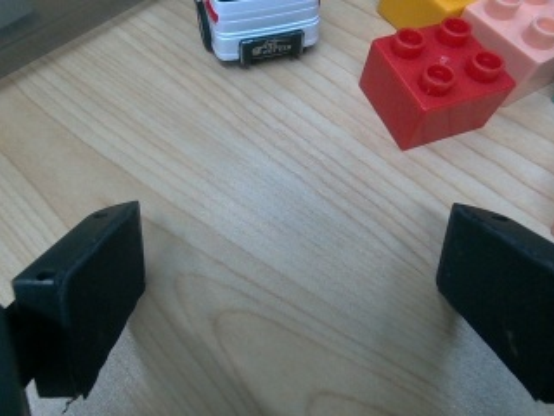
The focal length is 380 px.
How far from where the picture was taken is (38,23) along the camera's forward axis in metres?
0.143

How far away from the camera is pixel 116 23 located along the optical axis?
14.7 cm

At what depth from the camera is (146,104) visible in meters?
0.128

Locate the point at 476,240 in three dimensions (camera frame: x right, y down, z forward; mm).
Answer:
(41, 7, 79)

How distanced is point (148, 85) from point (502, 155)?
0.122 m

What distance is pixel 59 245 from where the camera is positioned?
6.7 centimetres

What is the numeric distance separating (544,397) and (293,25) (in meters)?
0.121

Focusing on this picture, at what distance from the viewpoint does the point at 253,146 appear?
122 mm

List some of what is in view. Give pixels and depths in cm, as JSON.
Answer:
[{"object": "pink brick", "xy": [537, 35], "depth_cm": 11.9}, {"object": "red brick", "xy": [435, 78], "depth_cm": 11.4}, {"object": "small white toy car", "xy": [260, 26], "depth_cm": 12.6}]

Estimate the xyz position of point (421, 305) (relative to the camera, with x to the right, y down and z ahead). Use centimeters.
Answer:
(3.8, 2.6, 10.1)

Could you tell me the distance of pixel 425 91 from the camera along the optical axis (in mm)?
111

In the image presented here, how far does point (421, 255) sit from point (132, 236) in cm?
7.7

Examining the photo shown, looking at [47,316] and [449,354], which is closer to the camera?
[47,316]

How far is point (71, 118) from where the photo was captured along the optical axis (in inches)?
4.86

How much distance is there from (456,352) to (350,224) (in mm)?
42

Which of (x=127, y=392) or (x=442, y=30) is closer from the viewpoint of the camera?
(x=127, y=392)

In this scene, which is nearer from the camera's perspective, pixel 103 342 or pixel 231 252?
pixel 103 342

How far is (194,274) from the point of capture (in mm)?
101
